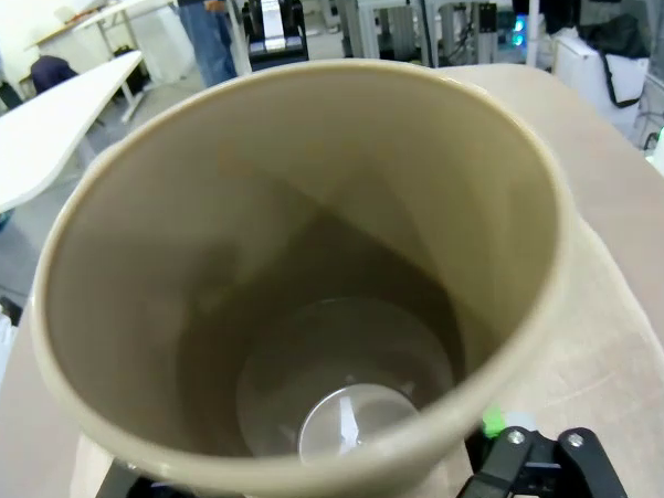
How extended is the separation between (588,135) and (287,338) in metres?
0.357

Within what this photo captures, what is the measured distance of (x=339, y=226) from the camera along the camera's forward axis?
0.131 m

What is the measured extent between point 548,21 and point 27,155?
8.181ft

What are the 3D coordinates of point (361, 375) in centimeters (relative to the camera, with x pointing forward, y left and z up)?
(15.5, -1.2, -5.1)

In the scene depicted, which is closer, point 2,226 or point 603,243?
point 603,243

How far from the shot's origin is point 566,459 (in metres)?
0.079

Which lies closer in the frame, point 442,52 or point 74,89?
point 74,89

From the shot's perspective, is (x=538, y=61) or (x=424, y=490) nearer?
(x=424, y=490)

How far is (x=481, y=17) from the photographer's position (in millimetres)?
1495

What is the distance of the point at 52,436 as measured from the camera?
0.647ft

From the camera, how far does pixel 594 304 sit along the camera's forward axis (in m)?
0.213

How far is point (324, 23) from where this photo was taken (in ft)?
9.912

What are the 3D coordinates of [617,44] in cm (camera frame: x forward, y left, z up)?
(135.1, -132.2, 94.6)

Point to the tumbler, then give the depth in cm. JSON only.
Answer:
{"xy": [302, 314], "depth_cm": 15.3}

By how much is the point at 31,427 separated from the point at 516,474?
28.7 cm

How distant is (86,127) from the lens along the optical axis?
595mm

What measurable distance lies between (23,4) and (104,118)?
8.417 ft

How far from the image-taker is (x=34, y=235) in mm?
1890
